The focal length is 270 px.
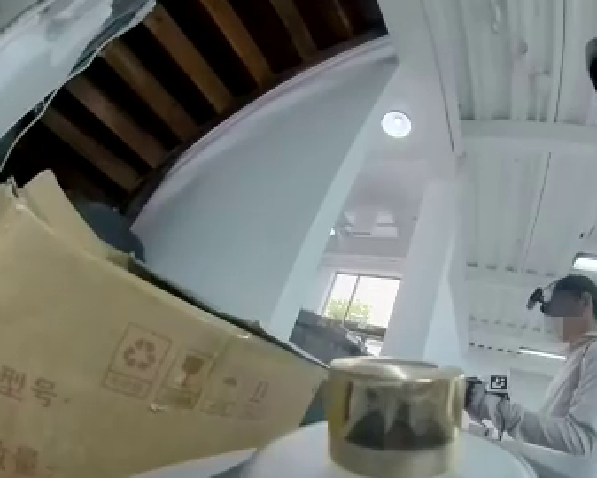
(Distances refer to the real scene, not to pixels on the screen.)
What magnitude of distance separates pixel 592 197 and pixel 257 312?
248.4 centimetres

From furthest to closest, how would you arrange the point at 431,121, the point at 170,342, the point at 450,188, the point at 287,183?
the point at 450,188 > the point at 431,121 > the point at 287,183 > the point at 170,342

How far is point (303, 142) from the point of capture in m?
1.224

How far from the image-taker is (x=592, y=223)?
4.825 feet

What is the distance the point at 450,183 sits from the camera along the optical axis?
5.693 feet

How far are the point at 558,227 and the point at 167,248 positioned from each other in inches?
116.67

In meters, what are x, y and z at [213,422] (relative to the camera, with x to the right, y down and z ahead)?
(-0.126, 0.226, 0.303)

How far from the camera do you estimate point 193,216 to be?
1.398m

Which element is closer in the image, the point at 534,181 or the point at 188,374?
the point at 188,374

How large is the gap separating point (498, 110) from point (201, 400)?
6.870ft

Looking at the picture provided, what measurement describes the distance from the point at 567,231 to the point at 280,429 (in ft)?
9.186

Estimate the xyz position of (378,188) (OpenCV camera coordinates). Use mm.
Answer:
(754, -519, 2620)

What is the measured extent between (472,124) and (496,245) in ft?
4.915

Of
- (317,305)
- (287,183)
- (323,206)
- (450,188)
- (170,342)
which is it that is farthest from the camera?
(317,305)

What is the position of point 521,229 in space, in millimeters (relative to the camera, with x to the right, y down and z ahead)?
(2066, -228, 2022)

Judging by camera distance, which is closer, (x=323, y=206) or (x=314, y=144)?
(x=323, y=206)

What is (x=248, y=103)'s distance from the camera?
1.605 metres

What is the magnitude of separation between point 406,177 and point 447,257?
1099 mm

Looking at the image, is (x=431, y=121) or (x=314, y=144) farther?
(x=431, y=121)

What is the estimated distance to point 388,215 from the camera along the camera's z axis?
2891 mm

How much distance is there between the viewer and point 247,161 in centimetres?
142.6

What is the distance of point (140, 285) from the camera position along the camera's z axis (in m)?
0.258

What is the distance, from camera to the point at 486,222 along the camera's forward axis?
2.214 m
